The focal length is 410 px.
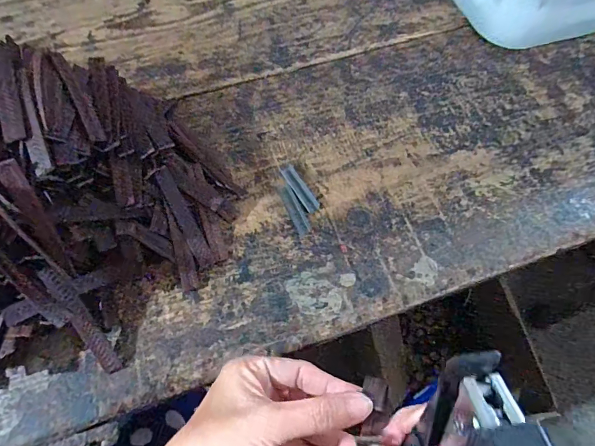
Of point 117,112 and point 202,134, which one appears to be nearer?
point 117,112

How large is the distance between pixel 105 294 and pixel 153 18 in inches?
13.36

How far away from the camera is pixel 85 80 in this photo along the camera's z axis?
1.102 ft

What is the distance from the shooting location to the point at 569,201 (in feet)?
1.242

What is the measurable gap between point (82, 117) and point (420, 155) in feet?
0.977

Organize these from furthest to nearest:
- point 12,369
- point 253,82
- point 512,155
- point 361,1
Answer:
point 361,1, point 253,82, point 512,155, point 12,369

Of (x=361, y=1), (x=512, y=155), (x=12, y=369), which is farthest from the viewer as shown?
(x=361, y=1)

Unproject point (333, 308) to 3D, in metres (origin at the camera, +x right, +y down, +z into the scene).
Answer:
(0.029, 0.070, 0.332)

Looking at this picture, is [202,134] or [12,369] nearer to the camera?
[12,369]

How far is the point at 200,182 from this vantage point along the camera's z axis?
14.39 inches

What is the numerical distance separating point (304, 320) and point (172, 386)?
0.112 meters

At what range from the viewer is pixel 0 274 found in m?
0.281

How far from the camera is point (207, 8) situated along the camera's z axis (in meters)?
0.490

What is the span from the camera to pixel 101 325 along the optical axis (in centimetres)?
31.4

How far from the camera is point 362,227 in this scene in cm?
36.3

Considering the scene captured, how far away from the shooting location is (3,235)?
0.275 meters

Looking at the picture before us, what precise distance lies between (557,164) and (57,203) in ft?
1.449

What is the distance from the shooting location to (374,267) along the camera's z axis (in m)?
0.347

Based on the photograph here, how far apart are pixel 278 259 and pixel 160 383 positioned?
0.132 meters

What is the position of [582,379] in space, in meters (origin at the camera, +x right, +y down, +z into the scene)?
(0.731, 0.403, 1.039)

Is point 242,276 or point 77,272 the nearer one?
point 77,272

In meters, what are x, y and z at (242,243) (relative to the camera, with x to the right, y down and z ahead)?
(-0.048, 0.018, 0.354)

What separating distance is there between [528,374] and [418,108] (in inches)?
30.44
